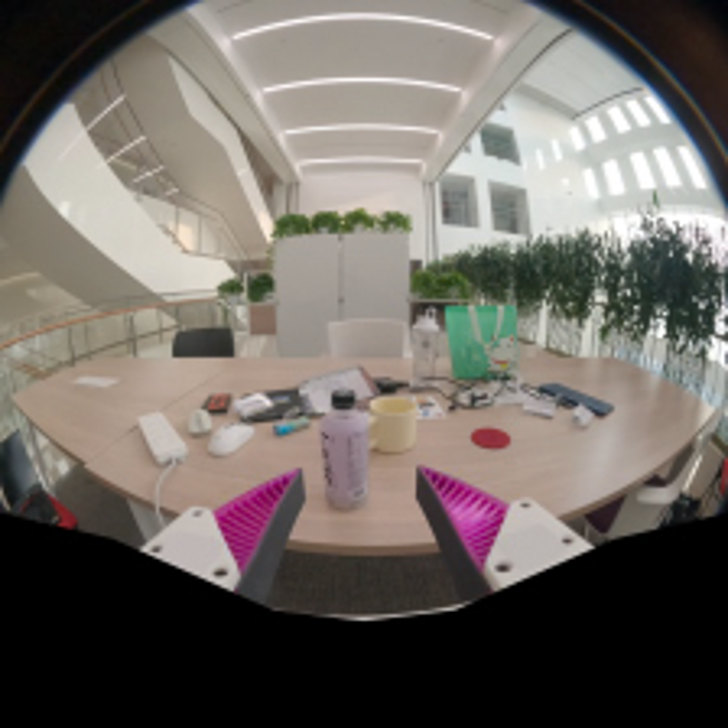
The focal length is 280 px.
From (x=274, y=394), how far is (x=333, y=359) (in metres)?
0.511

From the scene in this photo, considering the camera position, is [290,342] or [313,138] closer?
[290,342]

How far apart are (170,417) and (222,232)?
20.974ft

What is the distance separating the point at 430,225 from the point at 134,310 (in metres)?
6.905

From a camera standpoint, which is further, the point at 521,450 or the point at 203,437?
the point at 203,437

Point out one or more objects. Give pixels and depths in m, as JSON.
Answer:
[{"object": "translucent green jug", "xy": [479, 339], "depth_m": 0.919}, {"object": "cream-coloured cup", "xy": [394, 420], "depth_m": 0.513}, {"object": "purple bottle", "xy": [346, 450], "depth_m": 0.339}, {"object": "round light-wood bench", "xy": [131, 398], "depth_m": 0.739}, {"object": "red disc", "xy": [492, 433], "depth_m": 0.570}]

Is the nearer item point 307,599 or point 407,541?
point 407,541

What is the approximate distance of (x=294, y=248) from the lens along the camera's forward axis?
10.092 ft

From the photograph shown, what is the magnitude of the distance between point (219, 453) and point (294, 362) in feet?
2.637

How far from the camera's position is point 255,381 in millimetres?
971

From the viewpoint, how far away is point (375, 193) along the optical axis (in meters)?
6.897

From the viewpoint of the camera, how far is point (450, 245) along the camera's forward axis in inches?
263.91

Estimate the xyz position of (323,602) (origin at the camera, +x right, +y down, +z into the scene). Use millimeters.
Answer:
(-190, 1076, 903)

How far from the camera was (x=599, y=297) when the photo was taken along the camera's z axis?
7.355 ft

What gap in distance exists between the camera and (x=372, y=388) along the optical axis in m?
0.798

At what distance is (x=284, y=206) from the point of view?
23.548 ft

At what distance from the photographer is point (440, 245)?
6.764 m

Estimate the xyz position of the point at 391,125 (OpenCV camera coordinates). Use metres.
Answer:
(0.574, -5.276, 4.593)
